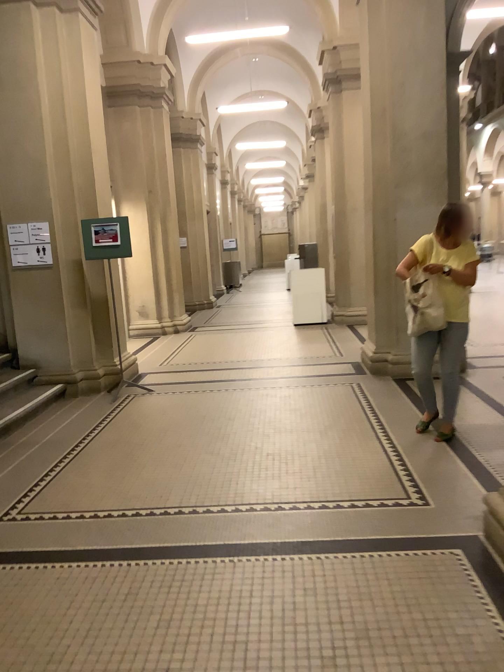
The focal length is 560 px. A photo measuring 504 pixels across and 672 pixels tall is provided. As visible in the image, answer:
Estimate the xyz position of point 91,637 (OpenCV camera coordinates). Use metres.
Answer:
(-0.61, 1.15, 2.12)

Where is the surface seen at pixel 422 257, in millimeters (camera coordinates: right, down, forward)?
(1172, -531, 3881)

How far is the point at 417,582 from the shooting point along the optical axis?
2.32 m

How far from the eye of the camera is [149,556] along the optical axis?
8.69ft

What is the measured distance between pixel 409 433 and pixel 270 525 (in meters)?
1.64

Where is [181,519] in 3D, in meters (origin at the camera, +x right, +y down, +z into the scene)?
(-0.38, 0.99, 3.00)

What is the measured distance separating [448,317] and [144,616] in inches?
107

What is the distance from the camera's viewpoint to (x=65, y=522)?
10.1 ft

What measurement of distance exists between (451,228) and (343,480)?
1.85 m

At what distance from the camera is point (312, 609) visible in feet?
7.22

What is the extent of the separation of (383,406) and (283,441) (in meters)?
1.12

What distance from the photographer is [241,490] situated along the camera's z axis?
10.9 ft

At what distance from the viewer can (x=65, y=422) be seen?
16.1 feet

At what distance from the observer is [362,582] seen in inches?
92.3

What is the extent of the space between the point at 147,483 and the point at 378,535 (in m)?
1.50

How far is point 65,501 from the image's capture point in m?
3.33

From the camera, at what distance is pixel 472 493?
3096mm

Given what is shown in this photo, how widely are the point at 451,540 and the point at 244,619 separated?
106 cm
